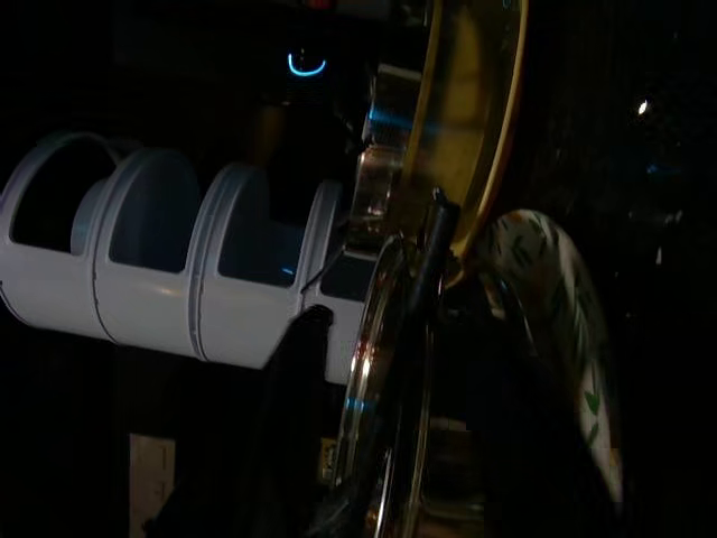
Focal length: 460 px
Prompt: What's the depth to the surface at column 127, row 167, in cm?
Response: 45.8 cm.

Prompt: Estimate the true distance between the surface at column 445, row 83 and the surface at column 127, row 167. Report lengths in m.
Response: 0.355 m.

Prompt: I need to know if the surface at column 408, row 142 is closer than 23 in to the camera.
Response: Yes.

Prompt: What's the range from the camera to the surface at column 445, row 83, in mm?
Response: 242 mm.

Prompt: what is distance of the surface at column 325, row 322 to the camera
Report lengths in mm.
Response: 101 mm.

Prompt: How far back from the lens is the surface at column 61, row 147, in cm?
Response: 45.6 cm.

